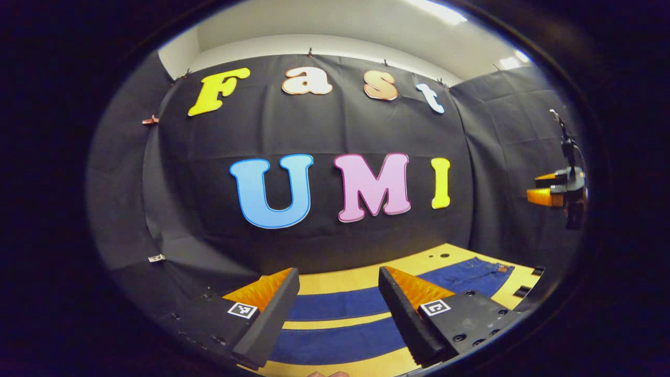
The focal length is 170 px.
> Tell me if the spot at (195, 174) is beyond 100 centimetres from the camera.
no
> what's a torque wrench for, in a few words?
Tightening bolts to a set torque
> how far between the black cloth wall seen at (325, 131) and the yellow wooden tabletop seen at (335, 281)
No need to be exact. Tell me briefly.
roughly 81 centimetres
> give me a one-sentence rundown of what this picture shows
A fisheye view past two black and orange gripper fingers shows a yellow wooden table with dark blue fabric on it, in front of a black cloth backdrop with colorful letters spelling "Fast UMI".
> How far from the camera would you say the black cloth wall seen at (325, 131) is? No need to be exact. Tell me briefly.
74 centimetres.
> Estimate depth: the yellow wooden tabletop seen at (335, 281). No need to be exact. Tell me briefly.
The depth is 69 centimetres.
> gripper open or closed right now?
The gripper is open.
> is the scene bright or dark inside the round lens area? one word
Bright
